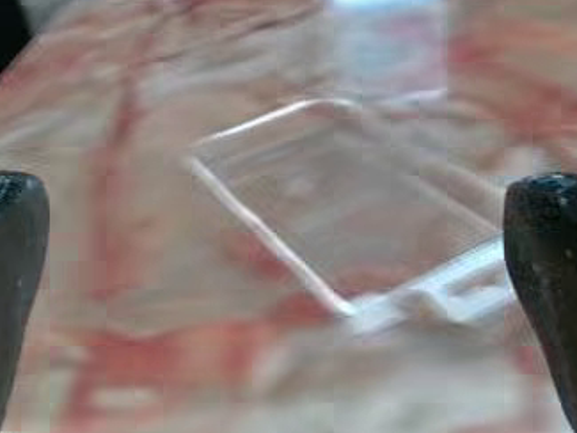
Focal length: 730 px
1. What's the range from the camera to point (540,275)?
It's about 9.6 cm away.
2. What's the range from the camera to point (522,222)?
It's about 9.9 cm away.
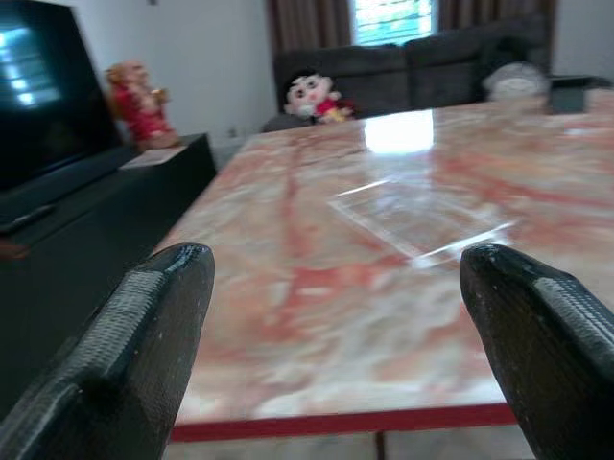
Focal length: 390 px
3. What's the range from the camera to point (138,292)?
It's about 6.6 cm away.
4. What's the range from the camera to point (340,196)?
It's about 52.8 cm away.
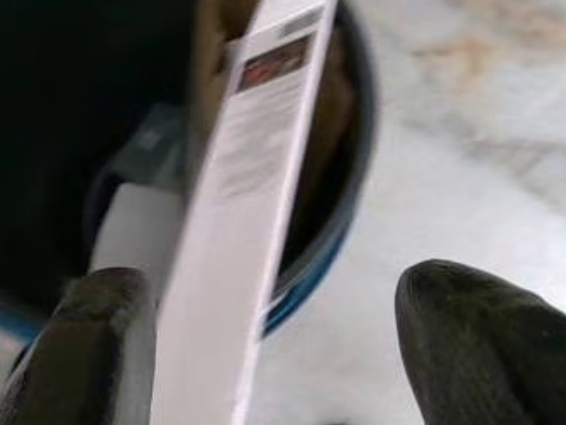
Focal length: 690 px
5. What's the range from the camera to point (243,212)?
It's about 31.9 cm away.
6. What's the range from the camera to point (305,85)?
It's about 34.7 cm away.
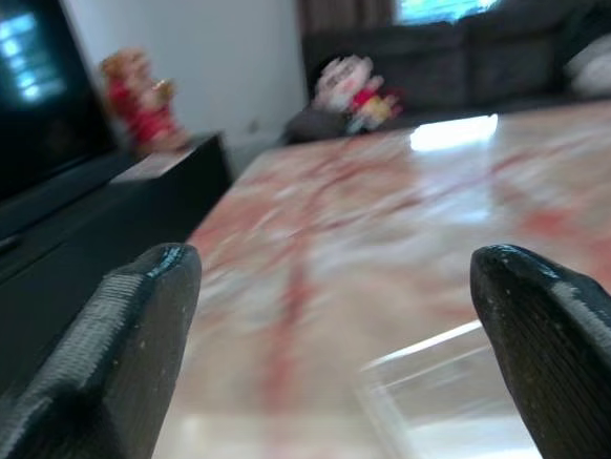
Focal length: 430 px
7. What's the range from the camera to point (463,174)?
It's about 53.0 cm away.
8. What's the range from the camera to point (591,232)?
It's about 36.3 cm away.
